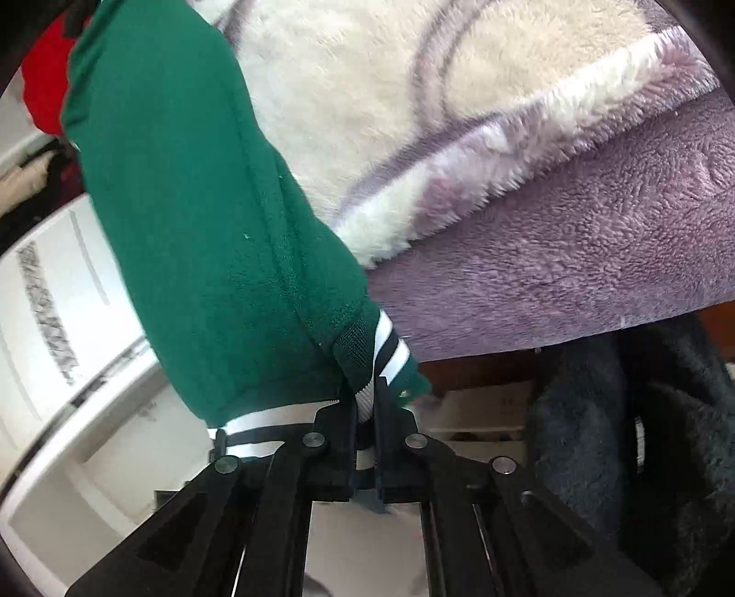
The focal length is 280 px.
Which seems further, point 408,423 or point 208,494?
point 408,423

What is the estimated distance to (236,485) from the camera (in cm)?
5.9

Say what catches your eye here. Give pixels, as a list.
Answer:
- fleece blanket (551,276)

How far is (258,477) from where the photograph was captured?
66 mm

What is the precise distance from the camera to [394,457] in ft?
0.240

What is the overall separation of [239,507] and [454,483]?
5.5 cm

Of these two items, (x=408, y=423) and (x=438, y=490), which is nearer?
(x=438, y=490)

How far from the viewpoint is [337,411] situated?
0.309 feet

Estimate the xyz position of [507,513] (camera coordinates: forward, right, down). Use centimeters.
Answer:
(4.6, 3.3, 4.6)

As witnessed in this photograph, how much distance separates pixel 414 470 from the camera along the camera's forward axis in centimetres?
6.9

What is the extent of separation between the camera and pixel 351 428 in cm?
8.6

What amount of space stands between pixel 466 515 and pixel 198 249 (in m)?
0.150

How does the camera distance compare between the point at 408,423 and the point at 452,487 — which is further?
the point at 408,423

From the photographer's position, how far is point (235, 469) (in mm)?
63

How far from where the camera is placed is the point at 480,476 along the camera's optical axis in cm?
6.2

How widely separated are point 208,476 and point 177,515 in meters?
0.016

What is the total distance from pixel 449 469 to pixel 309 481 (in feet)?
0.123

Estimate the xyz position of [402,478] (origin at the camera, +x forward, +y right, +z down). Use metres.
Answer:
(0.067, 0.011, 0.045)
